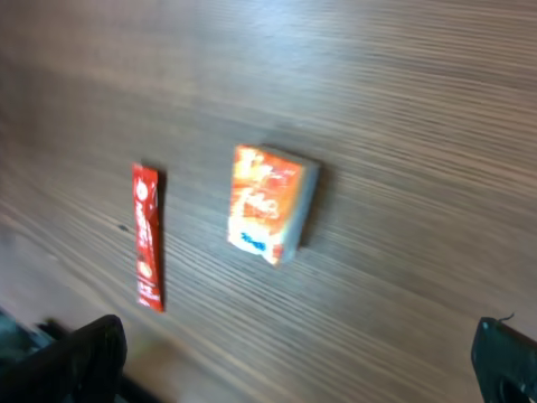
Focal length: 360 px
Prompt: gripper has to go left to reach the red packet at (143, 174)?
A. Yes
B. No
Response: A

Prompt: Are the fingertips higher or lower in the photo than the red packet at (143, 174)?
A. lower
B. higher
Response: A

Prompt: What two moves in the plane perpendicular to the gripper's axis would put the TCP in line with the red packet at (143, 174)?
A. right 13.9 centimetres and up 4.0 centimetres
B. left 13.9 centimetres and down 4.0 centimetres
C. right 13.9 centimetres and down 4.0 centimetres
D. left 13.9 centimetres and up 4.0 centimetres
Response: B

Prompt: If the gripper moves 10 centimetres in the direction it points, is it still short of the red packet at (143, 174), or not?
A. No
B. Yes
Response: B

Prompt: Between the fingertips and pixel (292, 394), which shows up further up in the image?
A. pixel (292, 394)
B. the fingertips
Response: B

